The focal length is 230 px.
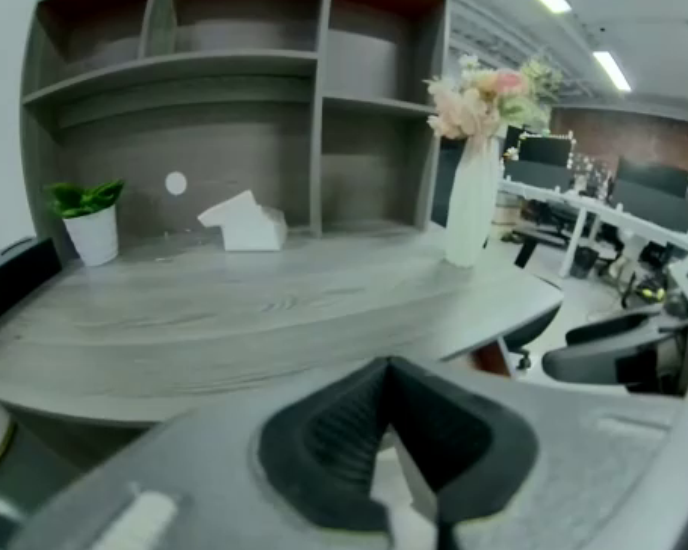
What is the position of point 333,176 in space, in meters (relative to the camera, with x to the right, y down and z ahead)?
(-0.029, -0.229, 0.501)

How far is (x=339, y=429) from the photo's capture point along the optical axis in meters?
0.075

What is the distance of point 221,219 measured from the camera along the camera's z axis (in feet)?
1.178

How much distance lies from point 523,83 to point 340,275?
346mm

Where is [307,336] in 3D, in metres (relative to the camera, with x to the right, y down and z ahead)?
(-0.036, 0.060, 0.224)

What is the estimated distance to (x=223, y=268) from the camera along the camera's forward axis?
338 mm

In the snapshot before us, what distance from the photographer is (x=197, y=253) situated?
1.251 feet

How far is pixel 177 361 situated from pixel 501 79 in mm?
445

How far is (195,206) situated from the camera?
45.9 centimetres

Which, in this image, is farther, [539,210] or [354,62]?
[539,210]

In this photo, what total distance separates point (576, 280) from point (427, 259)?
2.296 metres

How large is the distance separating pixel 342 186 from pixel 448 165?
59.7cm

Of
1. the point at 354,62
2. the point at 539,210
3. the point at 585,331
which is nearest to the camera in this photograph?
the point at 585,331

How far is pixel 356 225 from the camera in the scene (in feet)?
1.724

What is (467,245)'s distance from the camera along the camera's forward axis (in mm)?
322

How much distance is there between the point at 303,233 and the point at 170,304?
281mm

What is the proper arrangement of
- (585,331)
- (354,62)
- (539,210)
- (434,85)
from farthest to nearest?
(539,210), (354,62), (434,85), (585,331)

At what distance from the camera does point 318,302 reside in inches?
10.61

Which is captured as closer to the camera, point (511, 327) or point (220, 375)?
point (220, 375)

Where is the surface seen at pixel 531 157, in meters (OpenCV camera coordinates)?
(1.804, -1.115, 1.587)

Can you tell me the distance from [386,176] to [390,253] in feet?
0.833

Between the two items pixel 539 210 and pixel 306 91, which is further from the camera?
pixel 539 210

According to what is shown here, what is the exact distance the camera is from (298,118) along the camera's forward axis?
0.422m
